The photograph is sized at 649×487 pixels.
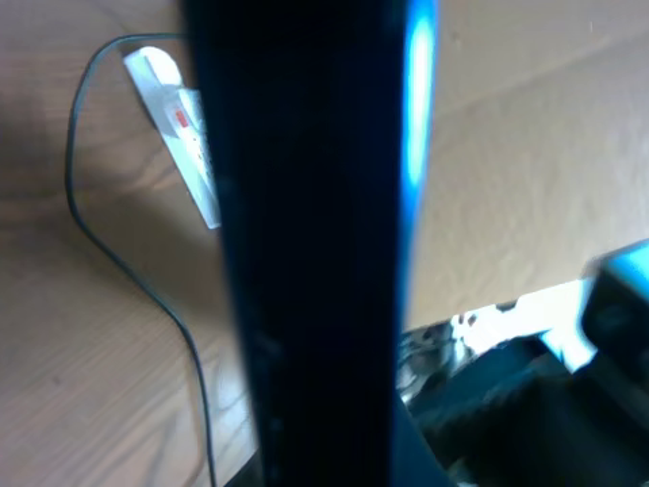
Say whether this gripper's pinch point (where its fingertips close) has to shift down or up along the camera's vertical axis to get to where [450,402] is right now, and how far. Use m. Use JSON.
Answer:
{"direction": "down", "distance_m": 0.022}

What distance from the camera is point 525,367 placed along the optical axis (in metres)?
0.165

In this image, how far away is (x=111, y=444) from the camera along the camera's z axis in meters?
0.316

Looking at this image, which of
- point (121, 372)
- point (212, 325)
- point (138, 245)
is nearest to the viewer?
point (121, 372)

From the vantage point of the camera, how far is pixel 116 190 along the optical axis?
0.407 m

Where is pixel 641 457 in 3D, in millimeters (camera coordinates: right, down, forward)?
(107, 72, 140)

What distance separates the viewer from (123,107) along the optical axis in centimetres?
45.4

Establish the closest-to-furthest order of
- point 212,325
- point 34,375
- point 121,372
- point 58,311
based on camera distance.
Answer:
point 34,375 → point 58,311 → point 121,372 → point 212,325

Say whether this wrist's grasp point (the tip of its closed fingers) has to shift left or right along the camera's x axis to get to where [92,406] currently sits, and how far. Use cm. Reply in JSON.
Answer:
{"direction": "left", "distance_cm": 16.6}

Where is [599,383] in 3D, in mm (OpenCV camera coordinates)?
(102, 52, 156)

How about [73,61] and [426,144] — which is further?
[426,144]

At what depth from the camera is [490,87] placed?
2.525 feet

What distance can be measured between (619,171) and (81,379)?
0.864 meters

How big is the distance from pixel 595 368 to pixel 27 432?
0.306m

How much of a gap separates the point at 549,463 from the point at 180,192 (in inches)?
17.20

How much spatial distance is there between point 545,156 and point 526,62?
17.0 cm

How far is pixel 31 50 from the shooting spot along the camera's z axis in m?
0.372

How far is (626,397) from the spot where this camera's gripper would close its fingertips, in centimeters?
11.5

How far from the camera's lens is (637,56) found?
69.1 cm

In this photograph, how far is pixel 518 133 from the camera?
30.90 inches

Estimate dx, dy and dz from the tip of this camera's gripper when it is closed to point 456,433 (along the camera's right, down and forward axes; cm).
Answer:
(4.5, 3.9, 6.9)

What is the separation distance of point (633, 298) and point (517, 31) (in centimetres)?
74.9

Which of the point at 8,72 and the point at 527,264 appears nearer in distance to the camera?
the point at 8,72

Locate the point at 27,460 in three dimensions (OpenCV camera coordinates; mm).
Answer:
(-173, 127, 265)

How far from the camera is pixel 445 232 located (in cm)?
89.4

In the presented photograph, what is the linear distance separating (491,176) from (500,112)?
119mm

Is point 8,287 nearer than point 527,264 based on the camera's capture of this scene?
Yes
